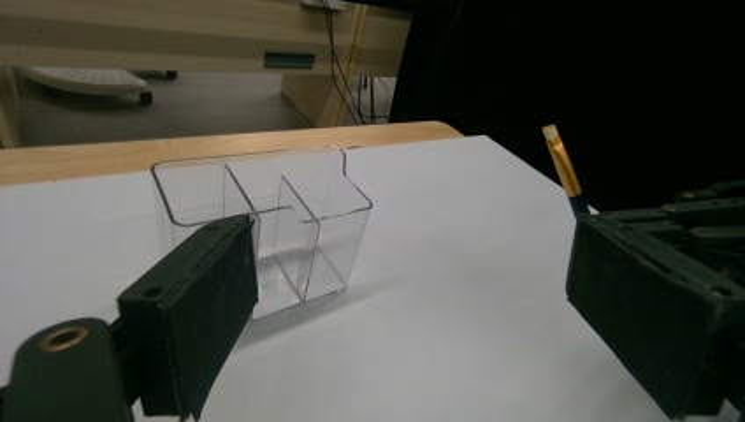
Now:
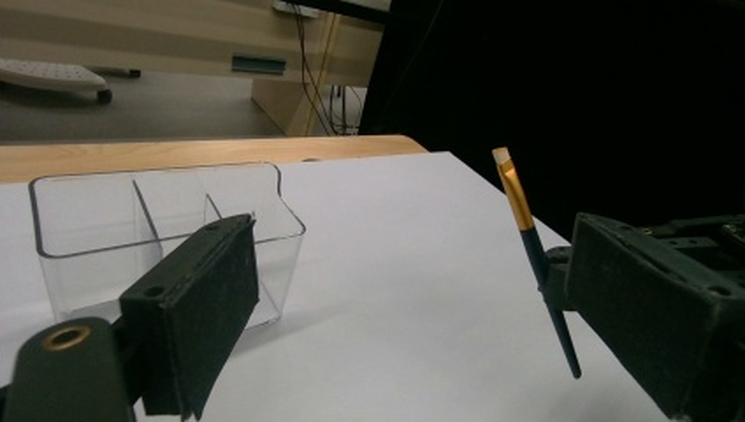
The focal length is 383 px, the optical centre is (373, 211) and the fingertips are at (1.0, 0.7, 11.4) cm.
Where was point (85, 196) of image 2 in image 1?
[190, 178]
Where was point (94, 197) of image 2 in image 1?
[196, 180]
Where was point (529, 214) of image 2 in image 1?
[577, 183]
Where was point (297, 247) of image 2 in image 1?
[364, 221]
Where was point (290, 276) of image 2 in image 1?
[356, 249]
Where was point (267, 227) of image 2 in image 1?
[335, 205]
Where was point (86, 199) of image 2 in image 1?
[191, 181]
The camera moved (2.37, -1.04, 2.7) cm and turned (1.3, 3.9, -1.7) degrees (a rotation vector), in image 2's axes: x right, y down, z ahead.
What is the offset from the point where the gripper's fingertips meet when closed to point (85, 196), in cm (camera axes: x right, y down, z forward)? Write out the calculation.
Same point in image 1: (190, 178)
Lens distortion: small
With the camera's turn undone = (190, 178) rotated by (-1.3, -3.9, 1.7) degrees = (158, 180)
Shift in x = 158 - 85 = 73 px
Pixels from centre = 158 - 373 = -215 px
Depth = (focal length * move right - pixels from centre * move ahead) / shift = (383 * 2.37 - (-215) * 2.7) / 73 = (907.71 - (-580.5)) / 73 = 1488.21 / 73 = 20.4 cm
Right of the camera: about -15.5 cm
Down from the camera: about -0.8 cm
Offset = (right, down, depth) - fingertips = (-15.5, -0.8, 20.4) - (1.0, 0.7, 11.4) = (-16.5, -1.5, 9.0) cm
Between the fingers? no
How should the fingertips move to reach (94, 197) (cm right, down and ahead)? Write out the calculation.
Same point in image 1: (196, 180)
Lens distortion: small
With the camera's turn undone = (196, 180) rotated by (-1.3, -3.9, 1.7) degrees = (165, 182)
Shift in x = 165 - 94 = 71 px
Pixels from centre = 165 - 373 = -208 px
Depth = (focal length * move right - pixels from centre * move ahead) / shift = (383 * 2.37 - (-208) * 2.7) / 71 = (907.71 - (-561.6)) / 71 = 1469.31 / 71 = 20.7 cm
Right of the camera: about -15.3 cm
Down from the camera: about -0.7 cm
Offset = (right, down, depth) - fingertips = (-15.3, -0.7, 20.7) - (1.0, 0.7, 11.4) = (-16.3, -1.4, 9.3) cm
Between the fingers? no
